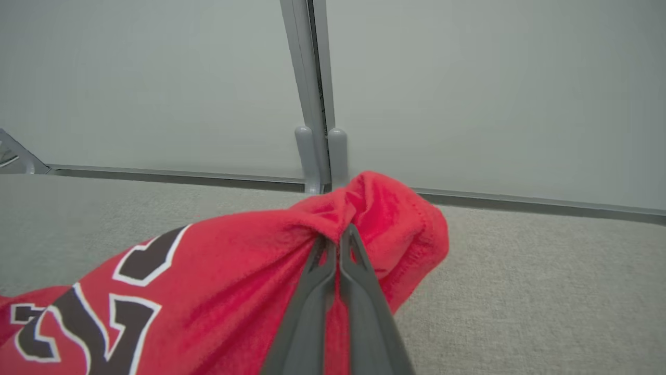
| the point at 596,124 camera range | 403 mm |
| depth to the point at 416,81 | 417 mm |
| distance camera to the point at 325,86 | 458 mm |
